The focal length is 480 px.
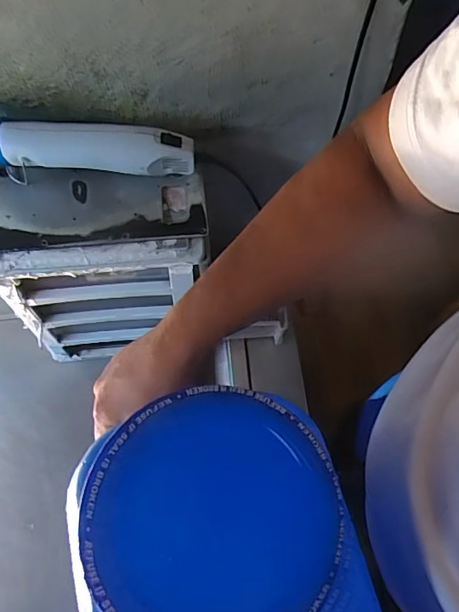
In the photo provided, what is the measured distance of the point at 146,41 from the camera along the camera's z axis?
43.4 cm

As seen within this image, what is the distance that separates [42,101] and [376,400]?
571 mm

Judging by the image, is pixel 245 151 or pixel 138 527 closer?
pixel 138 527

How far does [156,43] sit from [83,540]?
1.340 feet

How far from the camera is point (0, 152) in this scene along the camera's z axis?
1.600 ft

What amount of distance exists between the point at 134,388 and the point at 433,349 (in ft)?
0.77

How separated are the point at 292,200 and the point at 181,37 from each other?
0.674 feet

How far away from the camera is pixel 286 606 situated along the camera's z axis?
205 mm

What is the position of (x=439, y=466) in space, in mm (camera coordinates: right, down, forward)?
(133, 101, 299)

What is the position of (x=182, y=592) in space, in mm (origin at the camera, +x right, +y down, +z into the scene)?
(-21, 125, 207)

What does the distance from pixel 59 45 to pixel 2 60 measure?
5.6cm

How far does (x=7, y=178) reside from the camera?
52.1 cm

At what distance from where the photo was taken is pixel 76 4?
15.68 inches

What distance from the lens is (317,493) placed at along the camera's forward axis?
0.22m

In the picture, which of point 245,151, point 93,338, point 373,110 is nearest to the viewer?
point 373,110

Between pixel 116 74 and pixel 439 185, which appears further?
pixel 116 74

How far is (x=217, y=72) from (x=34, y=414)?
1.644 feet

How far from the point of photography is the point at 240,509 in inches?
8.80

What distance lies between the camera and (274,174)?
62.8cm

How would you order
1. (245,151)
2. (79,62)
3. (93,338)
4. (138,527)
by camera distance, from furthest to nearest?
(93,338) > (245,151) > (79,62) > (138,527)

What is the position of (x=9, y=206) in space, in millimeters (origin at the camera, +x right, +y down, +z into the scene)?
(-228, -103, 503)

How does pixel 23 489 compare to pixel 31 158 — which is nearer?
pixel 31 158

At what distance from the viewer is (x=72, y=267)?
0.48 m
